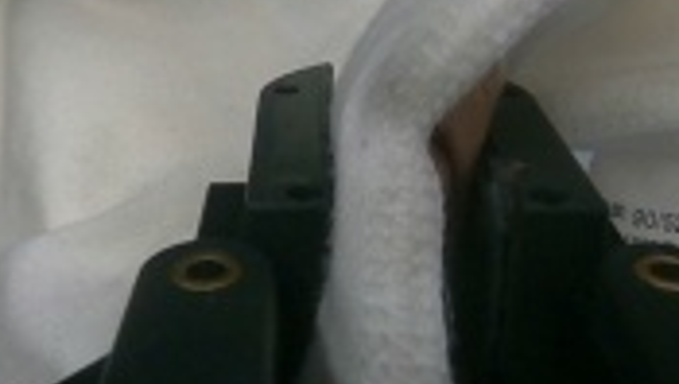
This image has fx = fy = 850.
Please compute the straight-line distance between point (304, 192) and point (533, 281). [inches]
Best guess: 0.9 in.
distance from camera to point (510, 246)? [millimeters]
Approximately 75 mm.
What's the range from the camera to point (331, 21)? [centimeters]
The depth is 10.7 cm.
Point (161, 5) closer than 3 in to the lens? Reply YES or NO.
NO
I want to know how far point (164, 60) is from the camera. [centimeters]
That's 11.1 cm.
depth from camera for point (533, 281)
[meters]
Depth: 0.076 m.
